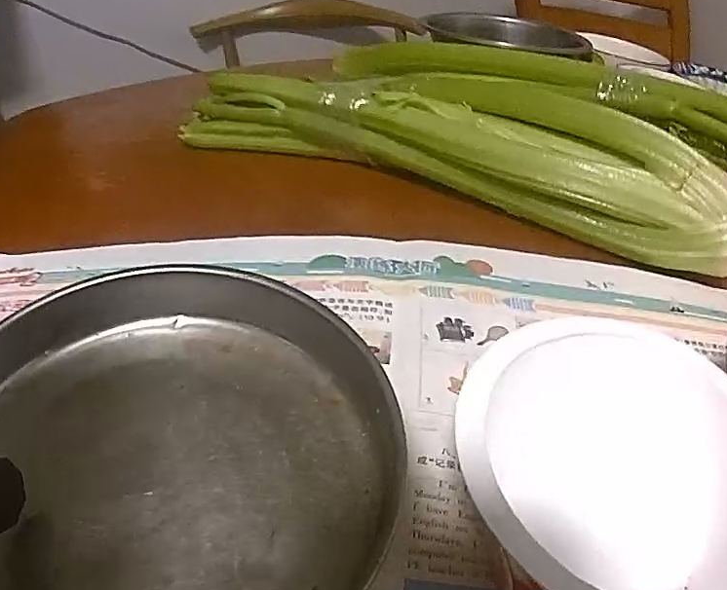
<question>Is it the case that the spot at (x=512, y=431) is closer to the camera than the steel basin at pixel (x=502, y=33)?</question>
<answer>Yes.</answer>
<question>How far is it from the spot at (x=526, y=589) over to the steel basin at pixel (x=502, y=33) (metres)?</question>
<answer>0.568m.</answer>
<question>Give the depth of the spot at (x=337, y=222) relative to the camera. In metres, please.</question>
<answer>0.343m.</answer>
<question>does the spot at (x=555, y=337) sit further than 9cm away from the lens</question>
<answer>Yes.</answer>
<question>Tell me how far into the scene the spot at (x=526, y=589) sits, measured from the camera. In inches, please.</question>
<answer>5.6in.</answer>
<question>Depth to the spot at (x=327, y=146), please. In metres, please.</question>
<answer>0.411m.</answer>
